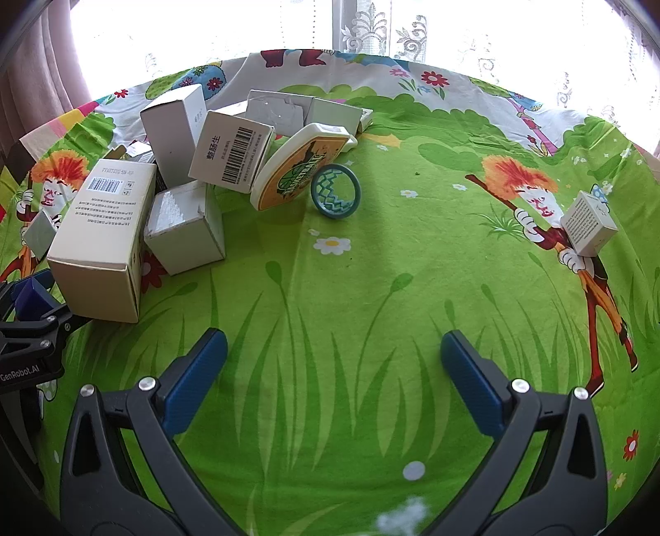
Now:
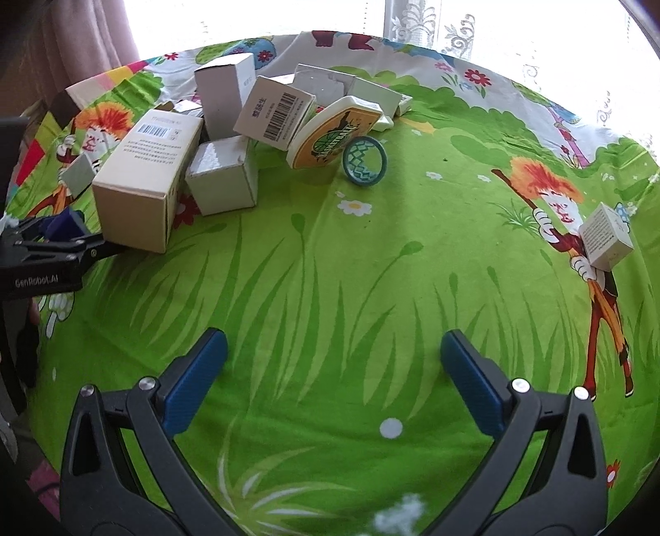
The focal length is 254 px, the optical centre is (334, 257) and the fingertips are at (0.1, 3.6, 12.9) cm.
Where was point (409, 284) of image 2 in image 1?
[405, 322]
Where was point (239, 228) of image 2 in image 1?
[212, 287]
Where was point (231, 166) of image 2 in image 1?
[192, 221]
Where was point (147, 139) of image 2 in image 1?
[99, 196]
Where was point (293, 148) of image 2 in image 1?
[256, 189]
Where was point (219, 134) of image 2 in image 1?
[174, 181]
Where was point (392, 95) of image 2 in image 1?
[352, 112]
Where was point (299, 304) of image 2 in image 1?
[293, 366]
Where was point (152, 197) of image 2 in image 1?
[113, 270]
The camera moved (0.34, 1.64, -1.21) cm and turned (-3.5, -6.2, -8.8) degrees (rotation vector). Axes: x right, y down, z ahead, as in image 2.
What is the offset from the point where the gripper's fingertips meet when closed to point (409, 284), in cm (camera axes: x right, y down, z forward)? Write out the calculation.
Same point in image 1: (405, 322)
Lens distortion: small
Without the rotation = (405, 322) rotated by (3.5, 6.2, 8.8) degrees = (424, 320)
Shift in y = 320 - 284 = 36 px
Pixels from centre = 320 - 257 = 63 px
Depth = (focal length · move down - pixels from centre · move ahead) / shift = (254 · 1.64 - 63 · (-1.21)) / 36 = (416.56 - (-76.23)) / 36 = 492.79 / 36 = 13.7 cm
Right of the camera ≈ 4.2 cm
Down from the camera ≈ 1.5 cm
From the fingertips = (right, down, depth) - fingertips = (4.2, 1.5, 13.7) - (0.1, 3.6, 12.9) = (4.1, -2.1, 0.8) cm
Would the fingertips close on that exact spot? no
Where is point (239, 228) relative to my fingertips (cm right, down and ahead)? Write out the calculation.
Same point in image 1: (212, 287)
Lens distortion: too large to triangulate
Depth ≈ 14.9 cm
Right of the camera ≈ -5.8 cm
Down from the camera ≈ -1.8 cm
From the fingertips = (right, down, depth) - fingertips = (-5.8, -1.8, 14.9) - (0.1, 3.6, 12.9) = (-5.9, -5.4, 2.0) cm
Would the fingertips close on that exact spot? no
